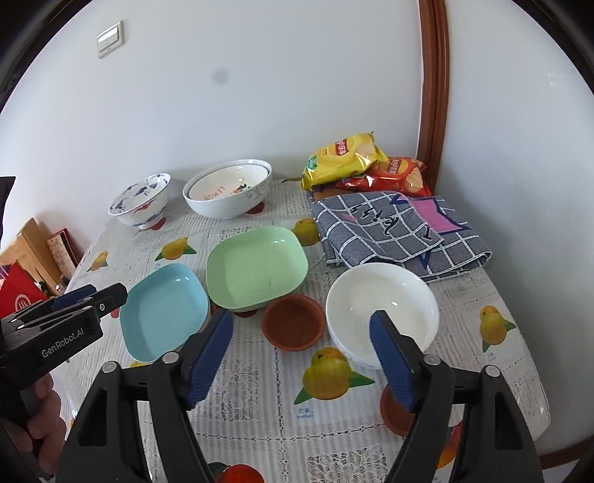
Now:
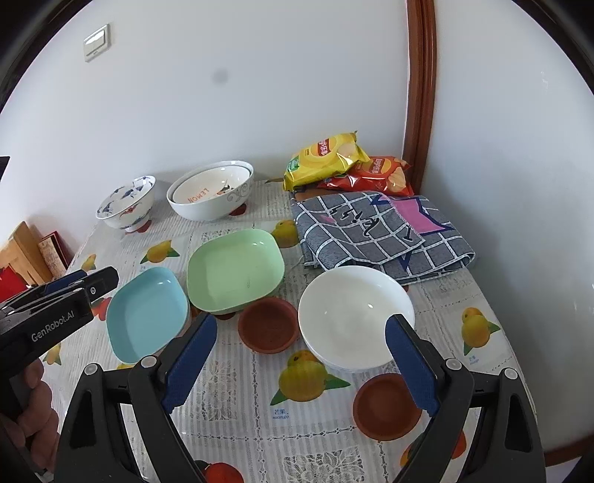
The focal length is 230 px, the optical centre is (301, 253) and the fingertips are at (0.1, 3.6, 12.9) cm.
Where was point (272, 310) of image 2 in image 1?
[296, 307]
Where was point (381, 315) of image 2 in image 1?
[404, 312]
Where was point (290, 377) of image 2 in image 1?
[314, 375]
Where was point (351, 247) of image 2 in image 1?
[373, 245]
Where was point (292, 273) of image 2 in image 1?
[314, 271]
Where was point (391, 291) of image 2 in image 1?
[414, 289]
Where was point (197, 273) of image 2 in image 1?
[216, 270]
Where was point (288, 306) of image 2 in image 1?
[313, 303]
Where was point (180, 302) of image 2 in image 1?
[199, 299]
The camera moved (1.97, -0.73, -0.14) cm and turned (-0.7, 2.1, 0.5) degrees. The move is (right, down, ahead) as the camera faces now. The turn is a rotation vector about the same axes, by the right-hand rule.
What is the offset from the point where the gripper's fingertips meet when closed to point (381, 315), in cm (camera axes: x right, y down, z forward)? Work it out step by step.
Match in image 1: (404, 312)
Lens distortion: too large to triangulate
Depth by eye ≈ 24.5 cm
Right of the camera ≈ 9.1 cm
Down from the camera ≈ 7.1 cm
Offset = (right, down, depth) - fingertips = (9.1, 7.1, 24.5) - (0.1, 3.6, 12.9) = (9.0, 3.5, 11.6) cm
Between the fingers? no
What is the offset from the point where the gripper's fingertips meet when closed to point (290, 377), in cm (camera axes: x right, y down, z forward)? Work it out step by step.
Match in image 1: (314, 375)
Lens distortion: too large to triangulate
Depth by eye ≈ 23.0 cm
Right of the camera ≈ -1.2 cm
Down from the camera ≈ 13.8 cm
Offset = (right, down, depth) - fingertips = (-1.2, 13.8, 23.0) - (0.1, 3.6, 12.9) = (-1.3, 10.2, 10.1) cm
Between the fingers? no
